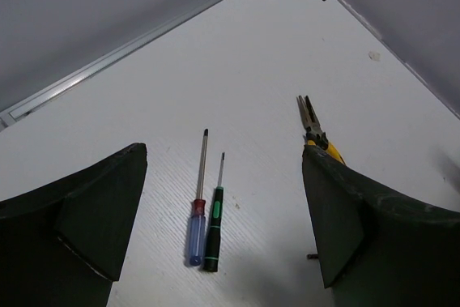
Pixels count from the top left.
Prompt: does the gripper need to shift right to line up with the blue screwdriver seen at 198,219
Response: nope

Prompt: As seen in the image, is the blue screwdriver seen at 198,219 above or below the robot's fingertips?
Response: below

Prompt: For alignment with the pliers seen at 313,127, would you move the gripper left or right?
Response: right

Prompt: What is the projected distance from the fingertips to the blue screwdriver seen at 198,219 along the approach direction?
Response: about 6.0 centimeters

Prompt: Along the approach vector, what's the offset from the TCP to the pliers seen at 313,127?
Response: about 21.9 centimeters

